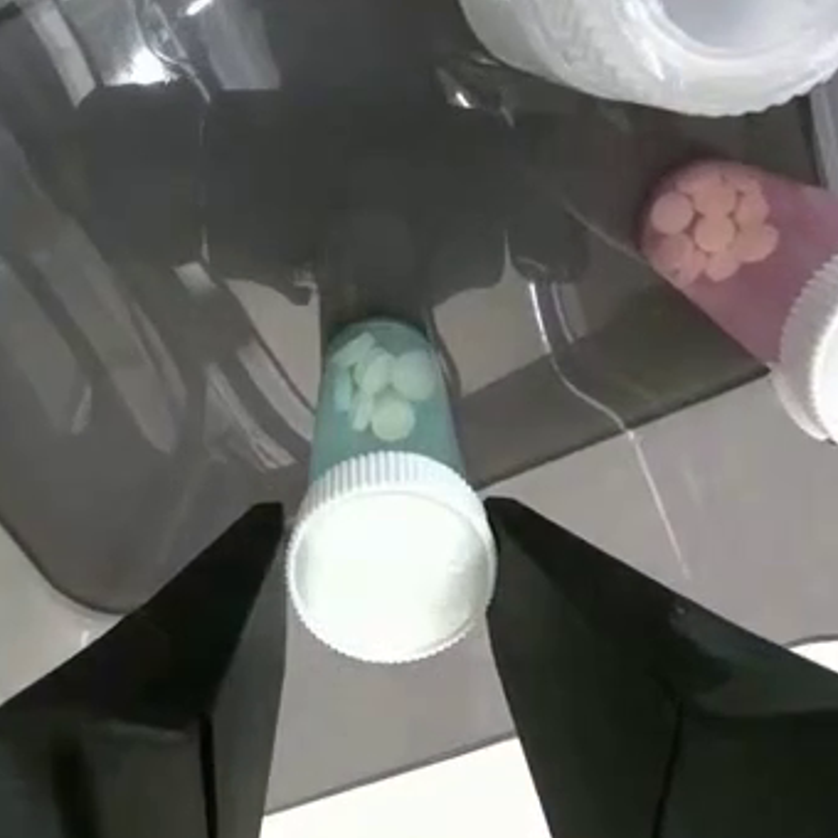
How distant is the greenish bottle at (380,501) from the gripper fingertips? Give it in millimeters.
20 mm.

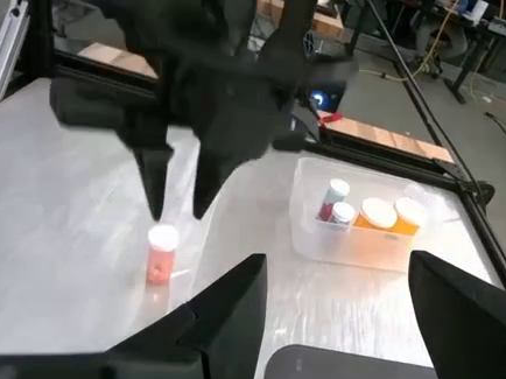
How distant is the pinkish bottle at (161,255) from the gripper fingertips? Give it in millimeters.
268 mm.

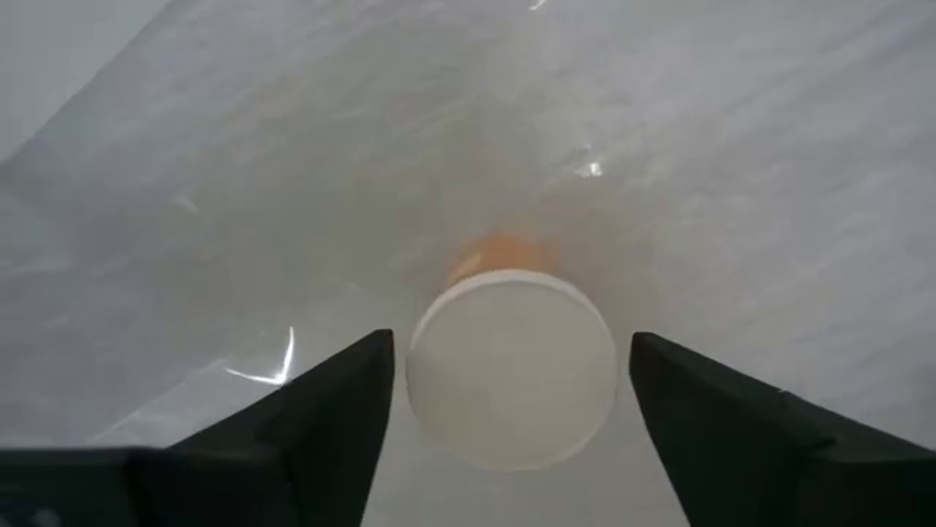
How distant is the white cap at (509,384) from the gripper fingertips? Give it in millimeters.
11 mm.

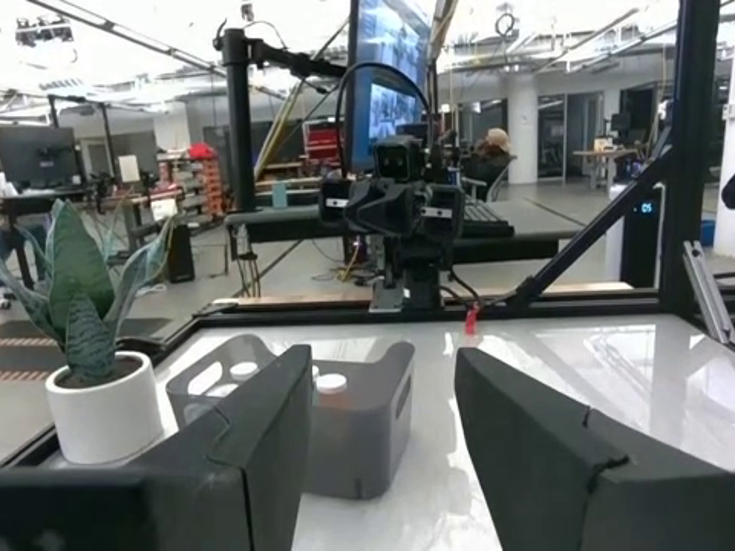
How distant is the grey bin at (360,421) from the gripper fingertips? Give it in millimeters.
246 mm.

